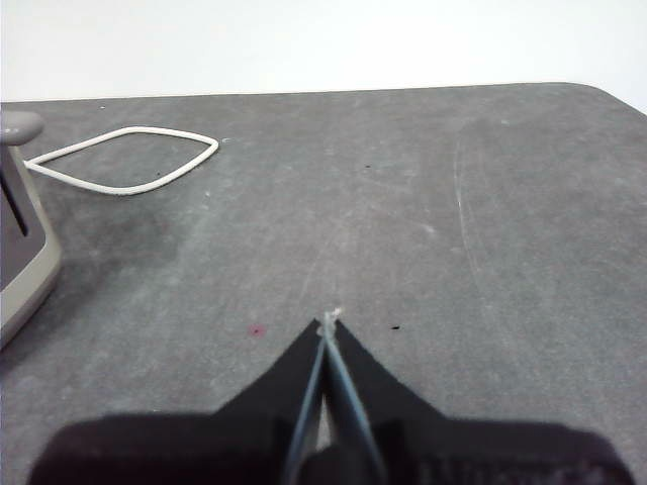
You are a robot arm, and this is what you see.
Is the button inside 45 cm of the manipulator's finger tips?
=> Yep.
